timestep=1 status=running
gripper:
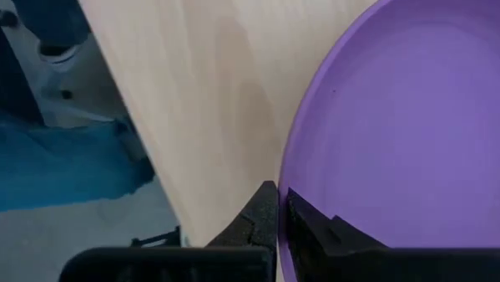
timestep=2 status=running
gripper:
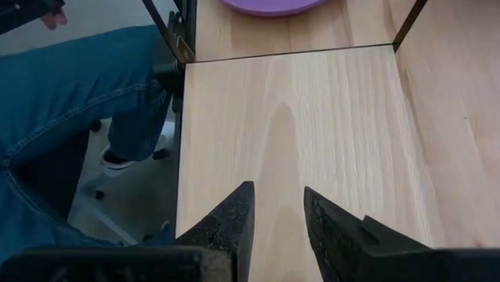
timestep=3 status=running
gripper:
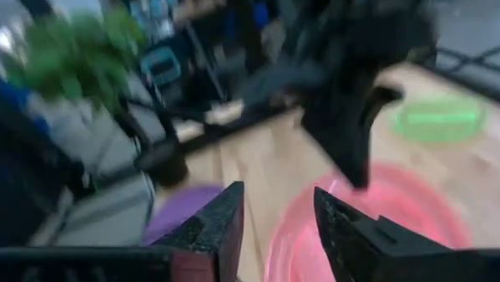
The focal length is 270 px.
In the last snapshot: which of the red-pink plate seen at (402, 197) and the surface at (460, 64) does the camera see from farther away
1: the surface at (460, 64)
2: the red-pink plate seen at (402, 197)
1

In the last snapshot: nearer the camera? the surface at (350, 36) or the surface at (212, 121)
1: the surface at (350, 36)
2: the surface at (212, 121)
1

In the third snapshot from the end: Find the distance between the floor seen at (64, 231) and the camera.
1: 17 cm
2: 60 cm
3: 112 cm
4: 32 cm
3

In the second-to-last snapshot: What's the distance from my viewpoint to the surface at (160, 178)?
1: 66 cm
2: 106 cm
2

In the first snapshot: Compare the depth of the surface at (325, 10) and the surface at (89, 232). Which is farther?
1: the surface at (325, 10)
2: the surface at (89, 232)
2

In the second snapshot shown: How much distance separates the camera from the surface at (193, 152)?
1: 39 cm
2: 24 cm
2

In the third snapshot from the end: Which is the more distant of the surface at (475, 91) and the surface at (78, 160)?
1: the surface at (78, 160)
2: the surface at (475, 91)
1

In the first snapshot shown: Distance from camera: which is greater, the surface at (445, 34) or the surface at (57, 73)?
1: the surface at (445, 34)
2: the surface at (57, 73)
2

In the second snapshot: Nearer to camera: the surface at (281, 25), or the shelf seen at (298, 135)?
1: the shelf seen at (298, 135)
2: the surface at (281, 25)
1

